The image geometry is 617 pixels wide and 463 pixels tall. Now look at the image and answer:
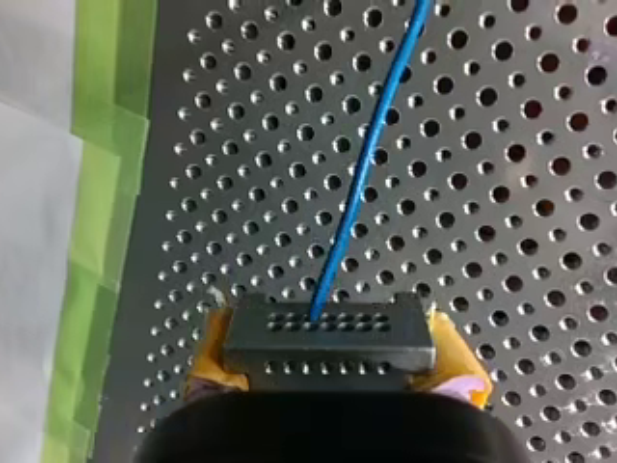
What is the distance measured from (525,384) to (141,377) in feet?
0.797

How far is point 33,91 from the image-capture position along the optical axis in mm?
354

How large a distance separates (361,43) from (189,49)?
93 mm

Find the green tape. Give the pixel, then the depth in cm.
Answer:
(107, 145), 34.5 cm

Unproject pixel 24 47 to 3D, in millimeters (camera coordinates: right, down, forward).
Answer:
(-166, -107, 347)

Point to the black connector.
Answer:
(328, 326)

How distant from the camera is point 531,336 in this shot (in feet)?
0.941

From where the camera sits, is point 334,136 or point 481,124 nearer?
point 481,124

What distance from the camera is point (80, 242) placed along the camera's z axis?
375mm

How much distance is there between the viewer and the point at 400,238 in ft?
0.987

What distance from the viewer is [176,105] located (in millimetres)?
321

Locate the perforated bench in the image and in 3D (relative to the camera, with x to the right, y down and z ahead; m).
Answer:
(585, 193), at (0.124, -0.017, 0.260)

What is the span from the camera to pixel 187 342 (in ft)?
1.201

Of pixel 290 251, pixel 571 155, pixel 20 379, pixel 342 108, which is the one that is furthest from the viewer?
pixel 20 379

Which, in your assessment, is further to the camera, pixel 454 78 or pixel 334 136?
pixel 334 136

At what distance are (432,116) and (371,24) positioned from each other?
52mm

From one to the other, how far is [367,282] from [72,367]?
0.760 feet

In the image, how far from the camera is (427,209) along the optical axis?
0.942 ft

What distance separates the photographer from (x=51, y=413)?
1.417ft

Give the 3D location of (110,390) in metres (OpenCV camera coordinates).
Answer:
(-0.137, 0.110, 0.403)
